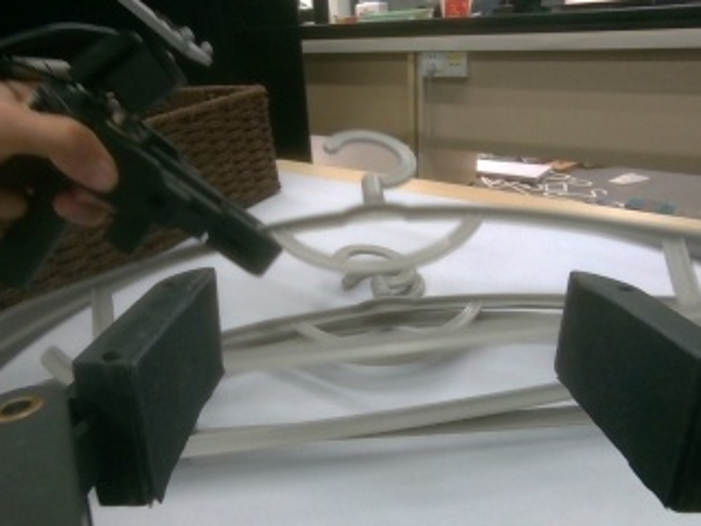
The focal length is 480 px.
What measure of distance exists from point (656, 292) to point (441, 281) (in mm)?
147

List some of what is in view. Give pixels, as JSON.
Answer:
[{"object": "raised hanger", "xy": [539, 220]}]

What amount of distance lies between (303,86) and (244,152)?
3.733ft

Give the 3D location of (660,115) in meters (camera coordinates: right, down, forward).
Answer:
(1.002, -0.479, 1.539)

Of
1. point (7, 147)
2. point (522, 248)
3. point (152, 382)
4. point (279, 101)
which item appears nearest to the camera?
point (152, 382)

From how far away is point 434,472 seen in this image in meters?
0.223

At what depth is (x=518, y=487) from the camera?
0.698ft

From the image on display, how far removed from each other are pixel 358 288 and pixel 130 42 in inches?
8.70

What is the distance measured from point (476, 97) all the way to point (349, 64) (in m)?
0.545

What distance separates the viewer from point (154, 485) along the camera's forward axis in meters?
0.071

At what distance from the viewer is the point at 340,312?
12.46 inches

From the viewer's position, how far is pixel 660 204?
1.940 m

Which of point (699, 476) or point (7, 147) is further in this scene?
point (7, 147)

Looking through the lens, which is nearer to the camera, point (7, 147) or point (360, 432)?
point (7, 147)

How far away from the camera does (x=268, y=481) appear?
0.740ft

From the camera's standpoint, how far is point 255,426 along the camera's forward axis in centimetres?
24.4

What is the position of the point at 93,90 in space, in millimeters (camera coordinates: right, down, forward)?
(-118, -79, 216)

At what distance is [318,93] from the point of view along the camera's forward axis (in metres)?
2.116
